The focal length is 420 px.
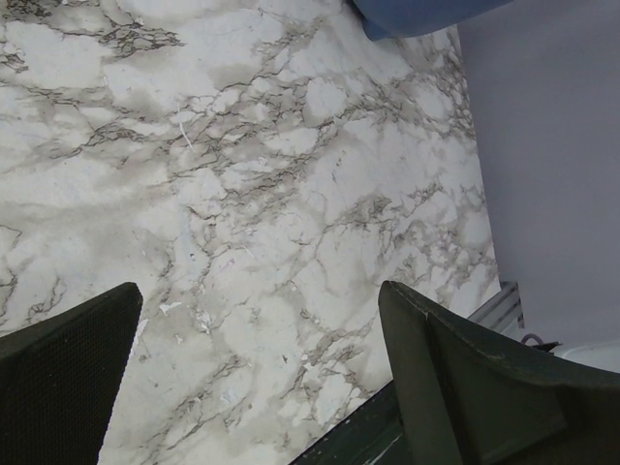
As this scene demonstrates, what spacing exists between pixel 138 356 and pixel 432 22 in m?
0.486

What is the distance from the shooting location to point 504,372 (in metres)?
0.076

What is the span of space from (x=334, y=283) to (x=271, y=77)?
0.710 feet

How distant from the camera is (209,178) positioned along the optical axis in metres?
0.342

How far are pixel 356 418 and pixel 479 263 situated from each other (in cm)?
37.7

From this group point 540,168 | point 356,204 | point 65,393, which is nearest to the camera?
point 65,393

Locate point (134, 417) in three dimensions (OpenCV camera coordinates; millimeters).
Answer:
(-122, 128, 280)

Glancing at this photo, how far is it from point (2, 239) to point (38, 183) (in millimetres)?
40

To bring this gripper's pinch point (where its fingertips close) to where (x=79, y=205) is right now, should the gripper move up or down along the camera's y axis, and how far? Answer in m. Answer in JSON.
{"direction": "up", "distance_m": 0.038}

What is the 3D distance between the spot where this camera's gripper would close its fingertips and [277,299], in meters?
0.240

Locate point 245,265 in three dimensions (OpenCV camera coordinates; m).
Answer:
(-0.056, 0.029, 0.361)

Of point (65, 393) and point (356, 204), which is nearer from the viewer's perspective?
point (65, 393)

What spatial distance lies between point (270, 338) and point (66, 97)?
24.9cm

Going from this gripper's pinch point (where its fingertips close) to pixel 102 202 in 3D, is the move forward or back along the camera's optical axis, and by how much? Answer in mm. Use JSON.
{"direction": "forward", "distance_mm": 128}

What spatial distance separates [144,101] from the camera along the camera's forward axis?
306 millimetres

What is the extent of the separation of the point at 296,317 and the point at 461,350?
31.8cm

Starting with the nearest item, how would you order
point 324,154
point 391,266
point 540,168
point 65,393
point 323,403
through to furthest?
point 65,393
point 323,403
point 324,154
point 391,266
point 540,168

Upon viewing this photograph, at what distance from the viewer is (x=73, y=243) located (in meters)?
0.260

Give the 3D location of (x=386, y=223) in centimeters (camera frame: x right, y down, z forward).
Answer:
(9.2, -1.1, 52.3)

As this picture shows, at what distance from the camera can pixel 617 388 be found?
52 mm

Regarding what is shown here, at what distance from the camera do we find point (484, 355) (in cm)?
8.5

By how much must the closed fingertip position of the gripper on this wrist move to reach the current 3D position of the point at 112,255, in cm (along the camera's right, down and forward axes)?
(-11.7, -0.5, 13.1)

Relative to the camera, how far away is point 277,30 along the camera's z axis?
413mm

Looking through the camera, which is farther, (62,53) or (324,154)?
(324,154)

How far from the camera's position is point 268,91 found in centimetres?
39.9

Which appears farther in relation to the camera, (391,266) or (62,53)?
(391,266)

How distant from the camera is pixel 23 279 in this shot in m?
0.239
